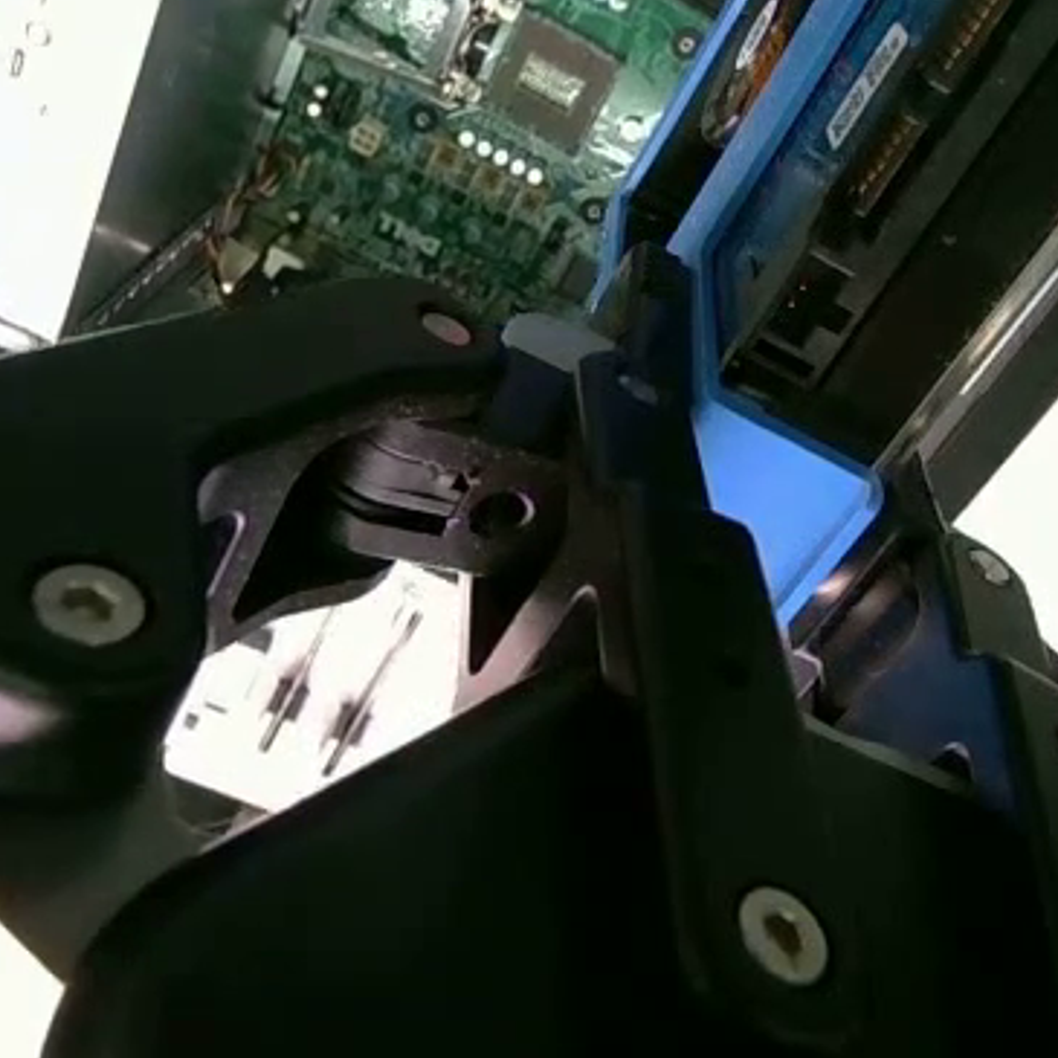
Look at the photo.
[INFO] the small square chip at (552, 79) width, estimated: 4.1 cm.
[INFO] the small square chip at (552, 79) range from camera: 43.1 cm.
